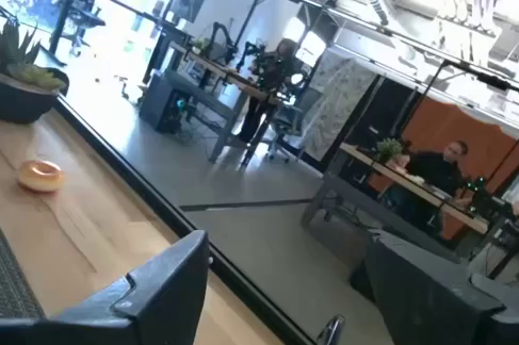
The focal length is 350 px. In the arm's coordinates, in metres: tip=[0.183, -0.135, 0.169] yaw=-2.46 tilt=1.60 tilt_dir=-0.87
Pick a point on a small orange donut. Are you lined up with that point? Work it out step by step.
Small orange donut: at (41, 174)
Spot straight below the gripper: below the picture
Gap right in the picture: about -0.209 m
Gap up in the picture: about 0.270 m
Picture right, in the arm's axes = (cos(yaw), sin(yaw)) = (cos(-2.46), sin(-2.46)) = (-0.777, -0.630)
Picture up, in the arm's axes = (-sin(yaw), cos(yaw)) = (0.630, -0.777)
Move = gap right * picture right + gap up * picture up = -0.209 * (-0.777, -0.630) + 0.270 * (0.630, -0.777) = (0.332, -0.078) m
Goal = tip + move = (0.183, -0.135) + (0.332, -0.078) = (0.515, -0.213) m
Distance to move = sqrt(0.332^2 + (-0.078)^2) = 0.341 m
Lined up (within 0.02 m)? 0.341 >= 0.02, so no
